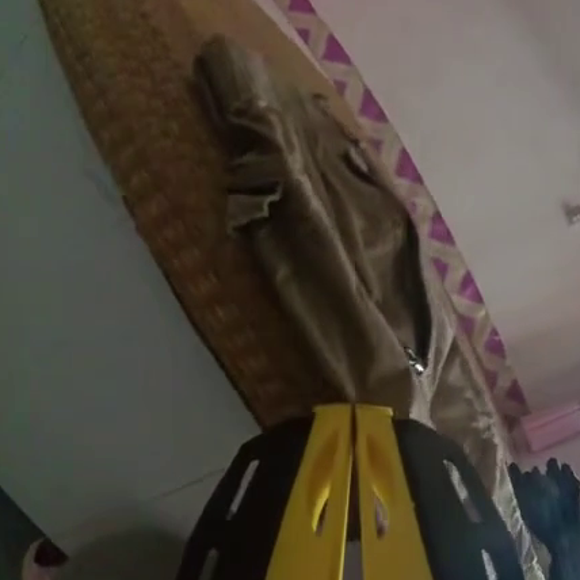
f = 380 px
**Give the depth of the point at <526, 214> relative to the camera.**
209.6 centimetres.

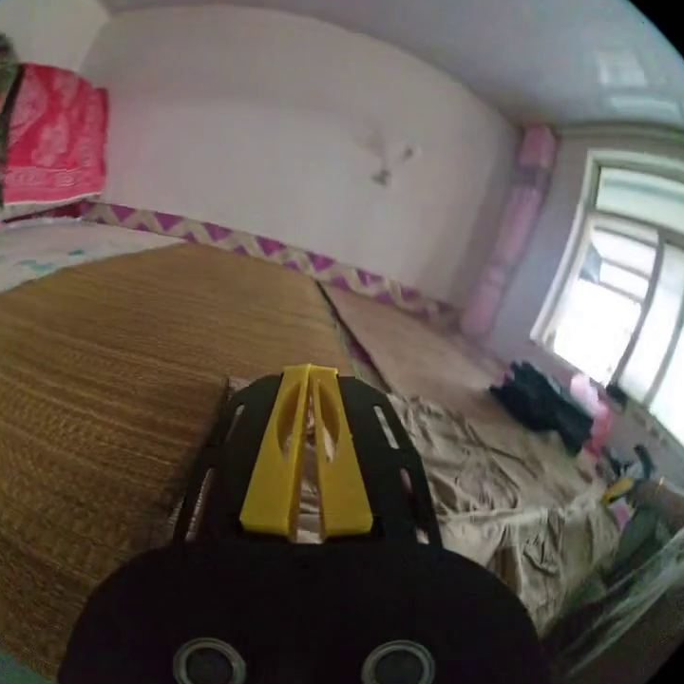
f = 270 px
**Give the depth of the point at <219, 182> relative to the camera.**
169.7 centimetres.

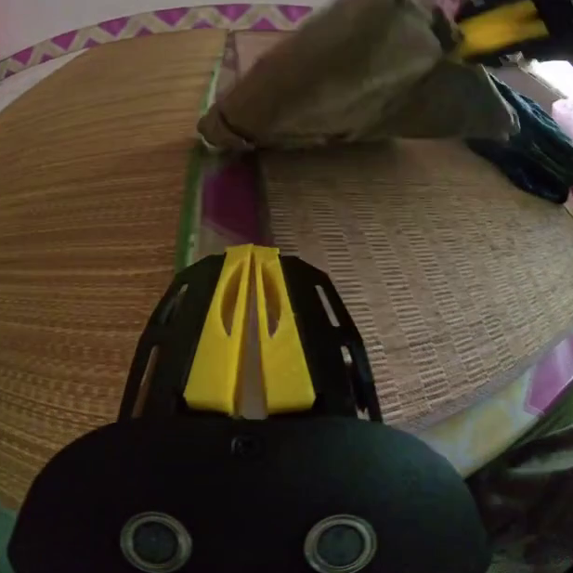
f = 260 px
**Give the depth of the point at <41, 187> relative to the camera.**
31.4 centimetres.

